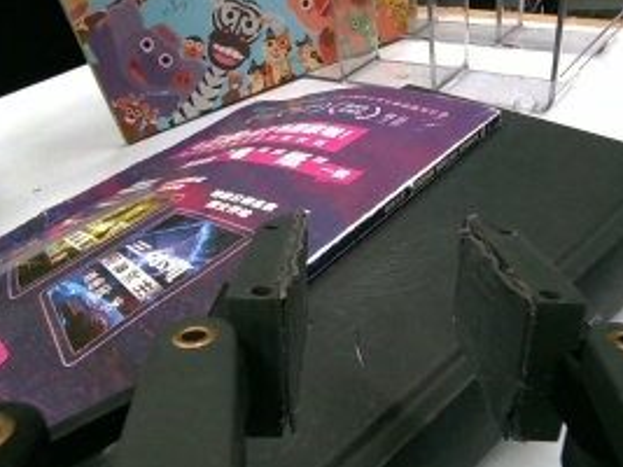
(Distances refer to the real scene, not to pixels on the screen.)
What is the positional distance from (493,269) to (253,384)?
0.141ft

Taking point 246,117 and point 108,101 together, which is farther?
point 108,101

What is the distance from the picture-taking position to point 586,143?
198mm

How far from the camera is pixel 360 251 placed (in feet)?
0.565

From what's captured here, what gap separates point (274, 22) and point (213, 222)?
244 mm

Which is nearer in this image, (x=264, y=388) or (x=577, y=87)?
(x=264, y=388)

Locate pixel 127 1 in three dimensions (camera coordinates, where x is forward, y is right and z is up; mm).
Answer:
(323, -114, 145)

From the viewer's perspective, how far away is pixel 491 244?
8.8cm

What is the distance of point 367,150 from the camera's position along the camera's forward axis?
0.211 meters

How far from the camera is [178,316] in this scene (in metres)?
0.155

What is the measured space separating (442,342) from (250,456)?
0.189ft

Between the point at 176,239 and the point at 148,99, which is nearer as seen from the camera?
the point at 176,239

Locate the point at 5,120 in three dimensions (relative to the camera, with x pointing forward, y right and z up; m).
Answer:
(0.459, -0.266, 0.099)

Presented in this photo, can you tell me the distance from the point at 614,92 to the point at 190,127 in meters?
0.283

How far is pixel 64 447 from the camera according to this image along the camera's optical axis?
6.6 cm

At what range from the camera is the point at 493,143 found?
210mm

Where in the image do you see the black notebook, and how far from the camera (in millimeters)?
(549, 194), 178 millimeters

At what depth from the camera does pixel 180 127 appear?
37.3 cm
